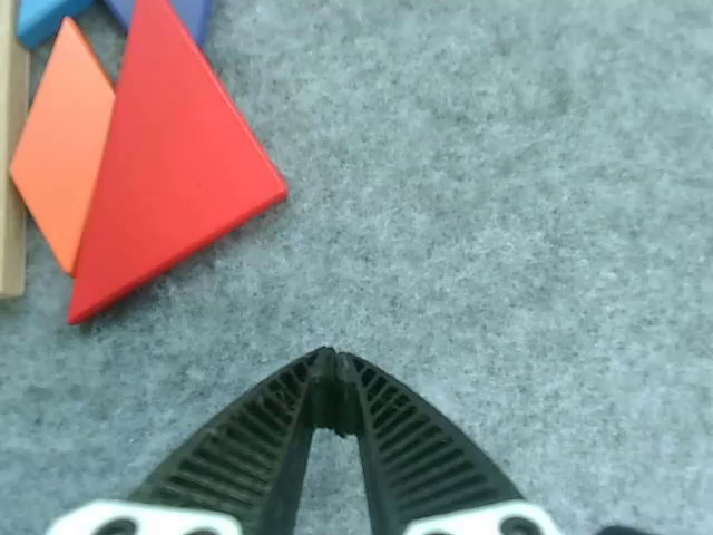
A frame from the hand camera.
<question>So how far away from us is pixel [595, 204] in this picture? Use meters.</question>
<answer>0.143 m.</answer>
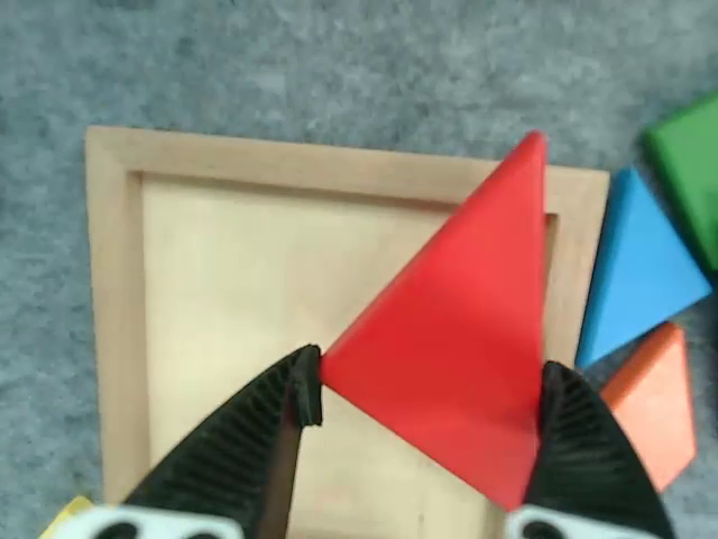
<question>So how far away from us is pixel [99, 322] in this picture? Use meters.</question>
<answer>0.136 m.</answer>
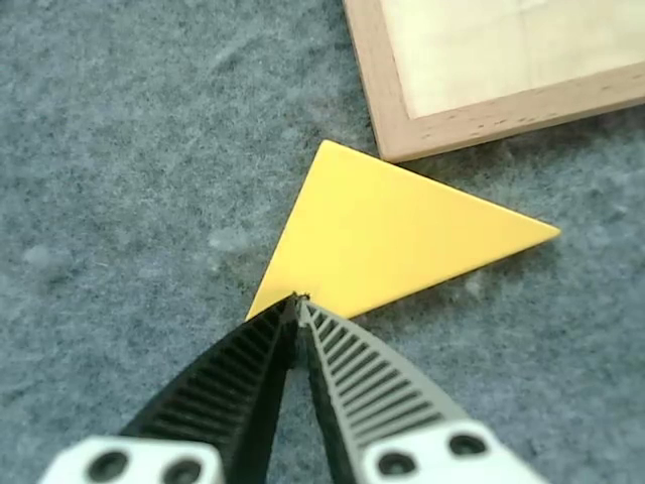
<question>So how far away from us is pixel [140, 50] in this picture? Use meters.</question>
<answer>0.142 m.</answer>
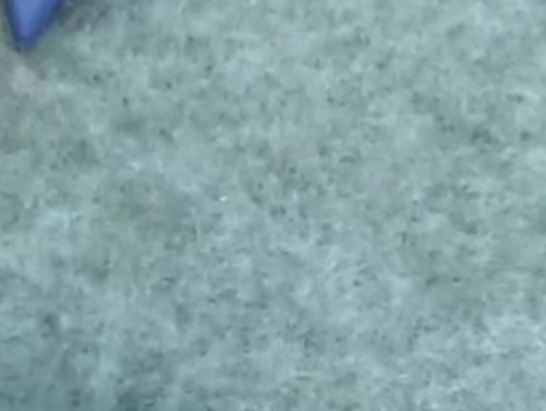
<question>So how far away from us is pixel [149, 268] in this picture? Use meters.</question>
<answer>0.142 m.</answer>
